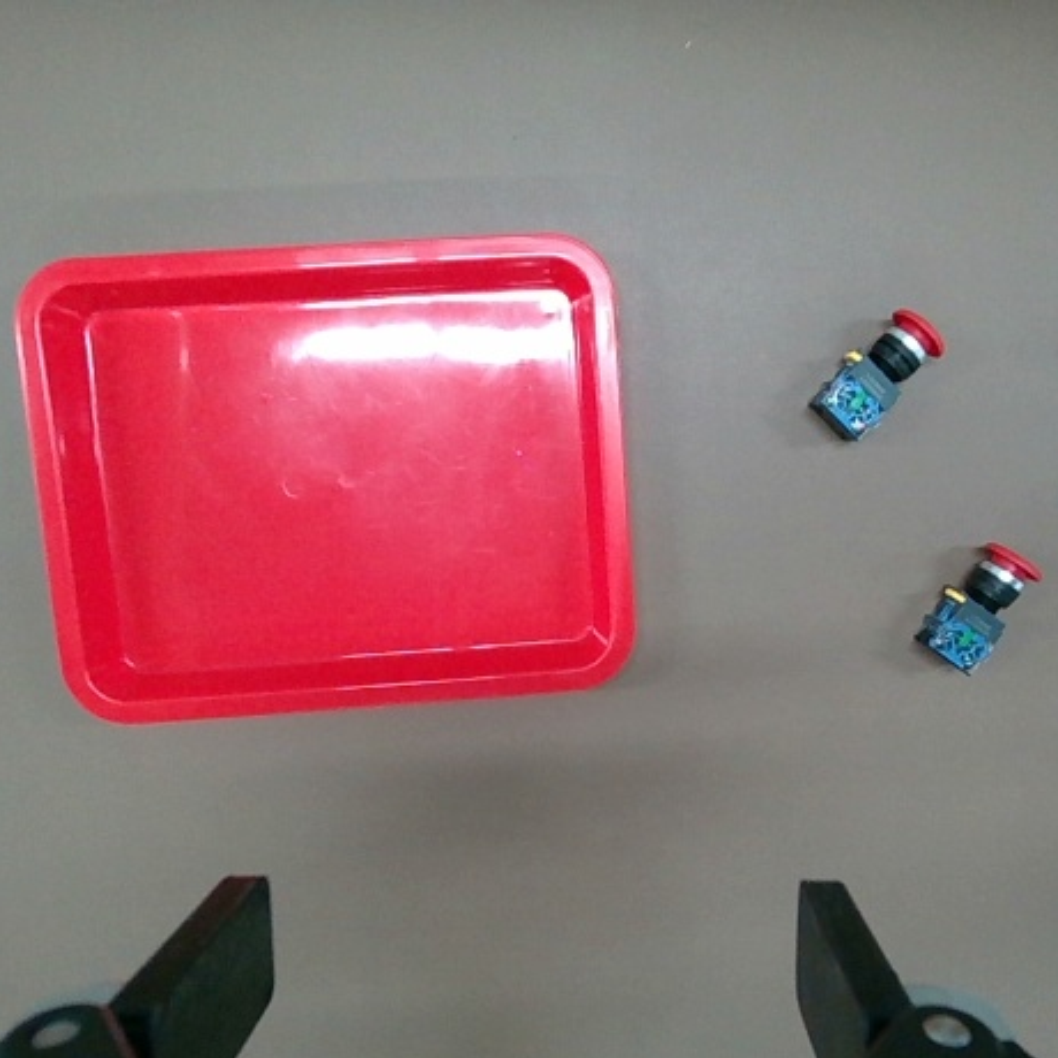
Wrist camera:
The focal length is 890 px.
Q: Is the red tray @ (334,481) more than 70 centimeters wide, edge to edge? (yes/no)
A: No.
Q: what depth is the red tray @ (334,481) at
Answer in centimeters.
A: Around 53.4 centimeters.
